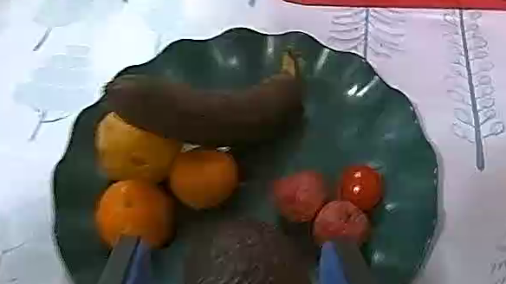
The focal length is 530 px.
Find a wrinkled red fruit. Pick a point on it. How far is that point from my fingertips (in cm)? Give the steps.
Where the fingertips would meet: pixel (239, 256), depth: about 12.9 cm
Wrinkled red fruit: pixel (301, 193), depth: about 29.8 cm
Ahead = object depth - fingertip depth = 29.8 - 12.9 = 16.9 cm
Right of the fingertips: about 3.7 cm
Down from the fingertips: about 1.0 cm
Distance = sqrt(ahead^2 + right^2 + down^2) = sqrt(16.9^2 + 3.7^2 + 1.0^2) = 17.3 cm
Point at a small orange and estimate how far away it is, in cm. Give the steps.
Position in the image: (138, 209)
Opposite edges: (95, 213), (172, 212)
Span in the image = sqrt((172 - 95)^2 + (213 - 212)^2) = 77 px
True span: about 4.6 cm
Depth = focal length * true span / span in the image = 530 * 4.6 / 77 = 31.7 cm
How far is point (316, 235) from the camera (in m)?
0.29
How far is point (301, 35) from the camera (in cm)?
37.9
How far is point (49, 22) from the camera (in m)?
0.46
